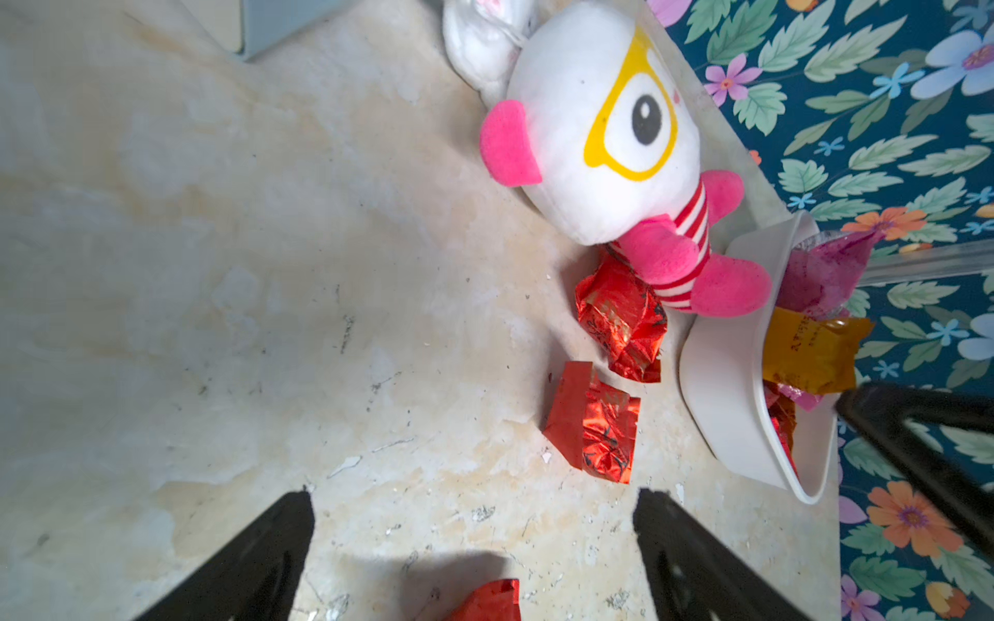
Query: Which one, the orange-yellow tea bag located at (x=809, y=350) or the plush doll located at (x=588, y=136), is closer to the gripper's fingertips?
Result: The plush doll
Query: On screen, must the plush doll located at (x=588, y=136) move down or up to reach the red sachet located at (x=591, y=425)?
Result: Down
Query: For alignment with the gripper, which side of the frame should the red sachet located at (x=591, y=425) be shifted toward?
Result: Left
